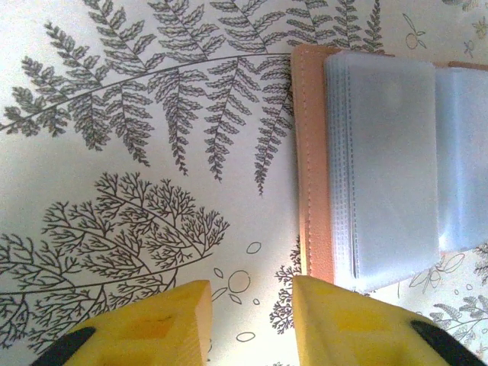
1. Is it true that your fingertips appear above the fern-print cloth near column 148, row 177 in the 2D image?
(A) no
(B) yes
A
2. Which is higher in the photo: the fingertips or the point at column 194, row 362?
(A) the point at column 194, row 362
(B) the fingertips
B
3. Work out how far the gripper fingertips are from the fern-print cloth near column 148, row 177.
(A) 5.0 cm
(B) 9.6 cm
A
